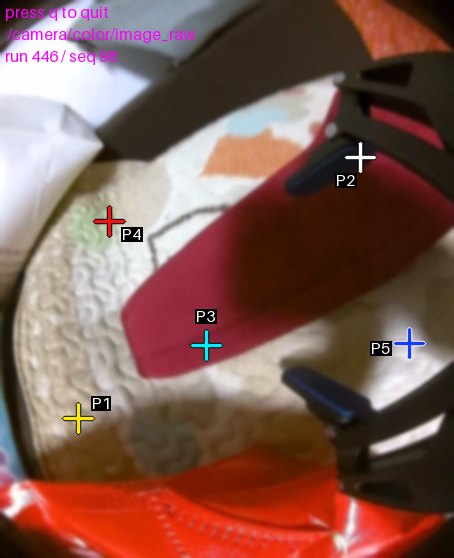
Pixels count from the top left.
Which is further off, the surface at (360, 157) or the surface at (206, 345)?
The surface at (206, 345)
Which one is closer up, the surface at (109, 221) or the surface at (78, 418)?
The surface at (78, 418)
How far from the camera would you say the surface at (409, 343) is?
109 mm
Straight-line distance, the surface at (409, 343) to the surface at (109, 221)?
337 mm
